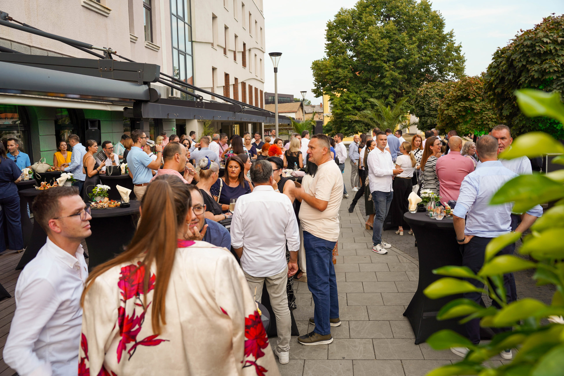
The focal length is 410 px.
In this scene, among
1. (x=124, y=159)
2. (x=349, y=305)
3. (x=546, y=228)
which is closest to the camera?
(x=546, y=228)

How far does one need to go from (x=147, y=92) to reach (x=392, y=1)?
106 ft

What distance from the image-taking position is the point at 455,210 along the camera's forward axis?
3832 millimetres

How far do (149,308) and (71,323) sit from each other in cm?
75

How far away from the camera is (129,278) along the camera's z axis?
5.69 ft

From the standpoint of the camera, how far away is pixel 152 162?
705 cm

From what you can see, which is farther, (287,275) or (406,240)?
(406,240)

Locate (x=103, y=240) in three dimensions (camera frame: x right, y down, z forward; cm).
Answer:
(-247, 73, 573)

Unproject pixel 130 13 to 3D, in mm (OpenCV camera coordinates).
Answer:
(-5863, -6751, 15938)

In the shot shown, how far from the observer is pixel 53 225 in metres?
2.35

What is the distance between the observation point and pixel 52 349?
2.11 meters

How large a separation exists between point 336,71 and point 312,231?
102 ft

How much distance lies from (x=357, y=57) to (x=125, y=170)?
28.6 metres

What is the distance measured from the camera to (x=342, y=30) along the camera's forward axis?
34125 millimetres

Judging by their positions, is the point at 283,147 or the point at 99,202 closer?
the point at 99,202

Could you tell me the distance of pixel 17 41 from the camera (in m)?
9.61

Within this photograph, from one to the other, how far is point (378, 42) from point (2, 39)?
27801 millimetres

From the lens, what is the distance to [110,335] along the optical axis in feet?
5.64

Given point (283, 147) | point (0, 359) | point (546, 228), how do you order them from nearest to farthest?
point (546, 228), point (0, 359), point (283, 147)

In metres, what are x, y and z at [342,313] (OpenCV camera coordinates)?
(0.73, 1.52, 5.02)

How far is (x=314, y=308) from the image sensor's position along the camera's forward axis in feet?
15.3

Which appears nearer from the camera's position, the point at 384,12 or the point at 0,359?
the point at 0,359

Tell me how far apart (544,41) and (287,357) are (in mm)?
7442
